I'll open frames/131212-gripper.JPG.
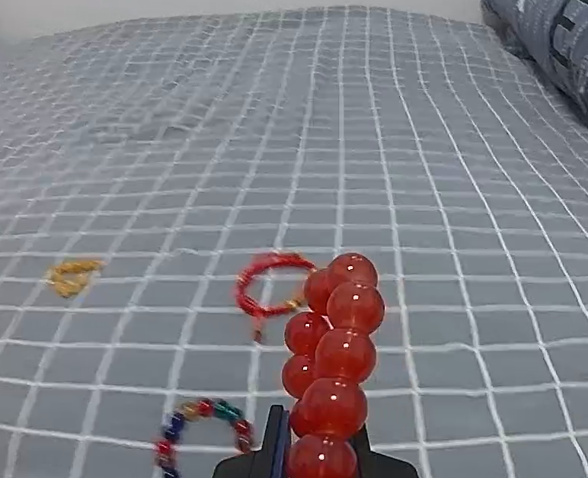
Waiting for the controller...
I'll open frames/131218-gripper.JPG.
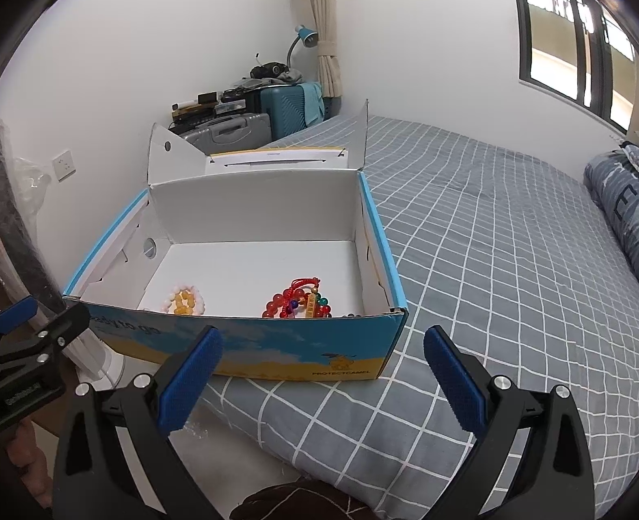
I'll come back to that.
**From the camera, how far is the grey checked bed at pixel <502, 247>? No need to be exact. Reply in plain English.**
Maybe 39 cm.

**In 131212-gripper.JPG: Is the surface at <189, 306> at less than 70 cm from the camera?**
Yep.

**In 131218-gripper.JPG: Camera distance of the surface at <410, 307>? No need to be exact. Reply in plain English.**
Close to 29 cm.

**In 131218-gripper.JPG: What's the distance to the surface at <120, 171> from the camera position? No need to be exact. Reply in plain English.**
It's roughly 72 cm from the lens.

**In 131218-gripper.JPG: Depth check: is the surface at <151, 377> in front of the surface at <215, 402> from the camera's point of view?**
Yep.

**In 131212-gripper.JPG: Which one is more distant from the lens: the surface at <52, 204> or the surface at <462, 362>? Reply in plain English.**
The surface at <52, 204> sits farther back.

